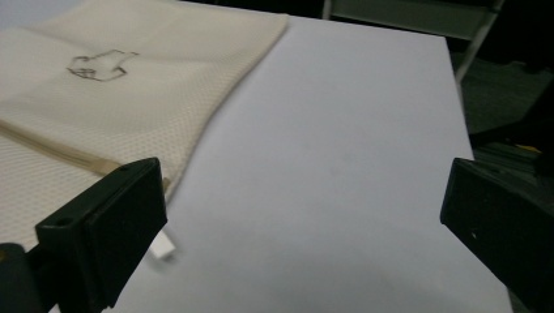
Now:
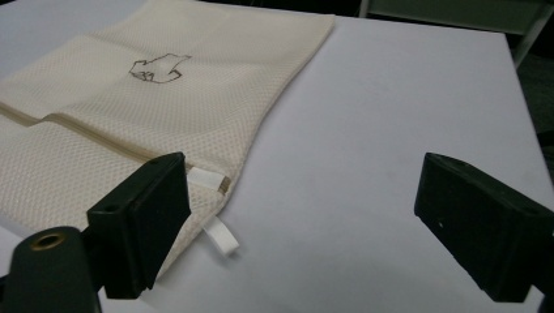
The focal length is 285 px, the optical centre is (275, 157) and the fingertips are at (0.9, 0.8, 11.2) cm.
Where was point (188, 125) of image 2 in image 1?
[128, 125]
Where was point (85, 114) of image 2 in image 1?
[10, 113]
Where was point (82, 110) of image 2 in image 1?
[8, 109]
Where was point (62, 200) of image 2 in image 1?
out of view
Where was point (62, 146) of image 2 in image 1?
out of view
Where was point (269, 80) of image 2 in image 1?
[218, 78]
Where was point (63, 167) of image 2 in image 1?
out of view
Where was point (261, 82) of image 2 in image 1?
[210, 81]
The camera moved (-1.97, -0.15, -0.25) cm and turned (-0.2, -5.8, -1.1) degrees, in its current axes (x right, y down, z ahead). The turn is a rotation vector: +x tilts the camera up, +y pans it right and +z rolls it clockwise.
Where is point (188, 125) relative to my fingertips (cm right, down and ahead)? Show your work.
Match in image 1: (128, 125)
Lens distortion: small
Without the rotation = (128, 125) rotated by (0.2, 5.8, 1.1) degrees = (163, 123)
Shift in x = 163 − 188 = -25 px
Pixels from centre = 163 − 275 = -112 px
Depth = (focal length × move right − pixels from centre × move ahead) / shift = (285 × (-1.97) − (-112) × (-0.25)) / (-25) = (-561.45 − 28) / (-25) = -589.45 / (-25) = 23.6 cm
Right of the camera = (x − centre x) × depth / focal length = (188 − 275) × 23.6 / 285 = -7.2 cm
Down from the camera = (y − centre y) × depth / focal length = (125 − 157) × 23.6 / 285 = -2.6 cm
Offset = (right, down, depth) − fingertips = (-7.2, -2.6, 23.6) − (0.9, 0.8, 11.2) = (-8.1, -3.4, 12.4) cm
Between the fingers? no
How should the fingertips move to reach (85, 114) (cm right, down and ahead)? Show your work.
Match in image 1: (10, 113)
Lens distortion: small
Without the rotation = (10, 113) rotated by (0.2, 5.8, 1.1) degrees = (60, 111)
Shift in x = 60 − 85 = -25 px
Pixels from centre = 60 − 275 = -215 px
Depth = (focal length × move right − pixels from centre × move ahead) / shift = (285 × (-1.97) − (-215) × (-0.25)) / (-25) = (-561.45 − 53.75) / (-25) = -615.2 / (-25) = 24.6 cm
Right of the camera ≈ -16.6 cm
Down from the camera ≈ -3.8 cm
Offset = (right, down, depth) − fingertips = (-16.6, -3.8, 24.6) − (0.9, 0.8, 11.2) = (-17.5, -4.6, 13.4) cm
Between the fingers? no
